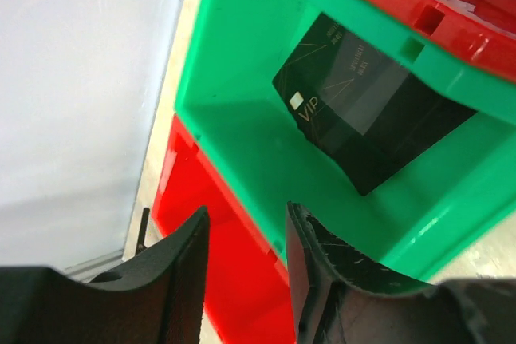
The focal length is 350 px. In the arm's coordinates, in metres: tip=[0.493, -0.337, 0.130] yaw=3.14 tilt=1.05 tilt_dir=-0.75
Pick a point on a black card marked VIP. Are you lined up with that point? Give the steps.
Black card marked VIP: pixel (366, 111)
Where the gripper would land if lowered vertically: (379, 175)
Offset right in the image ~ -0.010 m
Offset up in the image ~ 0.038 m
Image right, in the arm's axes = (cos(yaw), sin(yaw)) = (cos(3.14), sin(3.14)) = (-1.000, 0.002)
Image up, in the arm's axes = (-sin(yaw), cos(yaw)) = (-0.002, -1.000)
Move = offset right * image right + offset up * image up = -0.010 * (-1.000, 0.002) + 0.038 * (-0.002, -1.000) = (0.010, -0.038) m
Target = tip + move = (0.493, -0.337) + (0.010, -0.038) = (0.503, -0.375) m
Distance to move = sqrt(0.010**2 + (-0.038)**2) = 0.039 m
Lined up (within 0.02 m)? 0.039 >= 0.02, so no
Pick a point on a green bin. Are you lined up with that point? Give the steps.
Green bin: pixel (243, 135)
Where the gripper would land if lowered vertically: (379, 175)
Offset right in the image ~ -0.073 m
Offset up in the image ~ 0.020 m
Image right, in the arm's axes = (cos(yaw), sin(yaw)) = (cos(3.14), sin(3.14)) = (-1.000, 0.002)
Image up, in the arm's axes = (-sin(yaw), cos(yaw)) = (-0.002, -1.000)
Move = offset right * image right + offset up * image up = -0.073 * (-1.000, 0.002) + 0.020 * (-0.002, -1.000) = (0.073, -0.020) m
Target = tip + move = (0.493, -0.337) + (0.073, -0.020) = (0.566, -0.357) m
Distance to move = sqrt(0.073**2 + (-0.020)**2) = 0.076 m
Lined up (within 0.02 m)? 0.076 >= 0.02, so no
